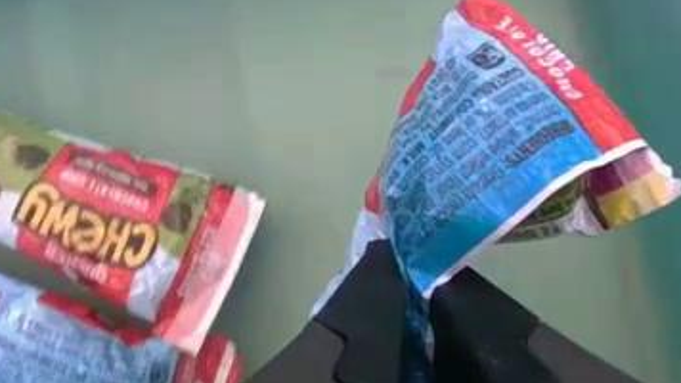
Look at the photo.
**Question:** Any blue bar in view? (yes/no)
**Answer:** yes

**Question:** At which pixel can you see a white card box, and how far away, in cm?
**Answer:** I don't see the white card box anywhere in the frame.

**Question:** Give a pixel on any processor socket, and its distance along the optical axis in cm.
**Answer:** I don't see the processor socket anywhere in the frame.

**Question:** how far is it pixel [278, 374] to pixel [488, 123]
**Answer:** Approximately 4.7 centimetres.

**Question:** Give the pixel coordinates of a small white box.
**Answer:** This image doesn't seem to have a small white box in it.

